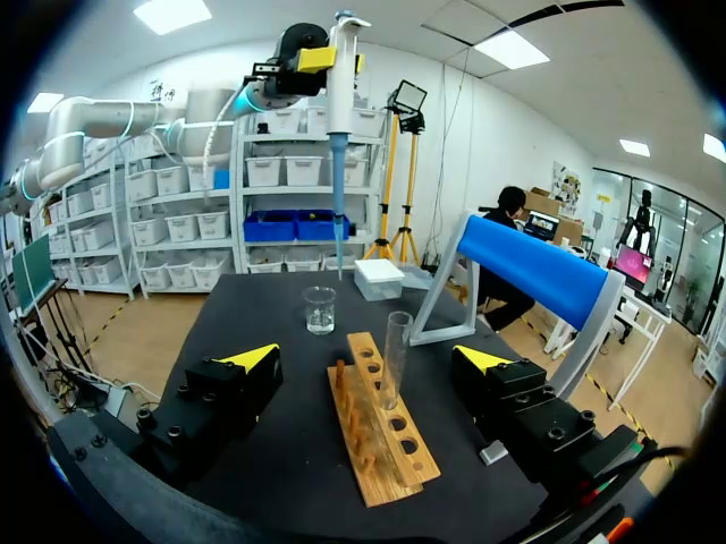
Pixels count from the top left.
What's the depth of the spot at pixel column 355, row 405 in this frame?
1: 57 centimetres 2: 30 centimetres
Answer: 2
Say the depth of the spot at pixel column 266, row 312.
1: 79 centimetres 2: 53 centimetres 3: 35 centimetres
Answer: 2
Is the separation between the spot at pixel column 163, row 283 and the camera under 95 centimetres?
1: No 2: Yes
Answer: 1
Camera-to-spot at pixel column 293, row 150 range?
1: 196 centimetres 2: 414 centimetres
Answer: 1
